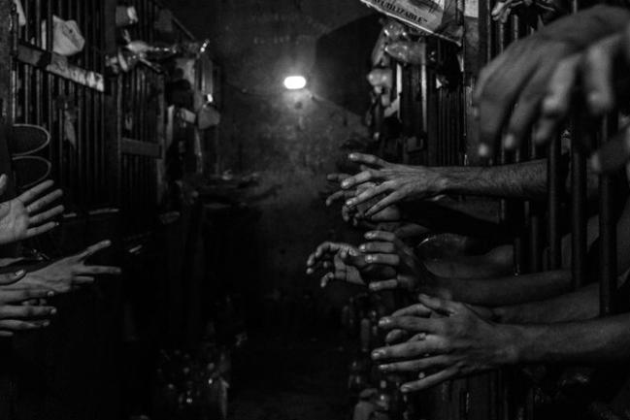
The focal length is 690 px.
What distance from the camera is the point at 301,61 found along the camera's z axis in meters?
9.74

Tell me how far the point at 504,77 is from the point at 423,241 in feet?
10.8

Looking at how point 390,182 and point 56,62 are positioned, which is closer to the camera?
point 390,182

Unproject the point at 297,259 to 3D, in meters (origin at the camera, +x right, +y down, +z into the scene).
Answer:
(-0.25, 0.70, 9.95)

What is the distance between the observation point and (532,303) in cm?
226

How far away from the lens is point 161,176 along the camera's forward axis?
7.37 meters

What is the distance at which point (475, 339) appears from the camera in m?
1.78

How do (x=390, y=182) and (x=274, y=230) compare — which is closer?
(x=390, y=182)

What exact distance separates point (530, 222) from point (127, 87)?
4.49m

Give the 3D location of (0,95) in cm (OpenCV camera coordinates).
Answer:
(-161, -59, 354)

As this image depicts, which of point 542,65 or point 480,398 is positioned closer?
point 542,65

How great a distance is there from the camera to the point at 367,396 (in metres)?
5.81

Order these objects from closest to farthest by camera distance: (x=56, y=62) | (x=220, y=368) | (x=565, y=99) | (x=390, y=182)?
(x=565, y=99) → (x=390, y=182) → (x=56, y=62) → (x=220, y=368)

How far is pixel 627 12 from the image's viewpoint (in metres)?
1.11

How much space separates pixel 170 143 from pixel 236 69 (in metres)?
2.44

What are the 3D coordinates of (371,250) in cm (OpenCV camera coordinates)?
(18, 13, 225)

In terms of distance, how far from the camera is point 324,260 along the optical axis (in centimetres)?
280

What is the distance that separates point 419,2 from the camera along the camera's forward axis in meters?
3.78

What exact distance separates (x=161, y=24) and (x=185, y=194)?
1874mm

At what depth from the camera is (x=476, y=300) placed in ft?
8.77

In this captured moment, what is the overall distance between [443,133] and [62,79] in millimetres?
2641

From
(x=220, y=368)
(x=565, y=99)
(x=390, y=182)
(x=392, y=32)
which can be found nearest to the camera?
(x=565, y=99)

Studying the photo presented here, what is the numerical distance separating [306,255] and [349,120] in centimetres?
204
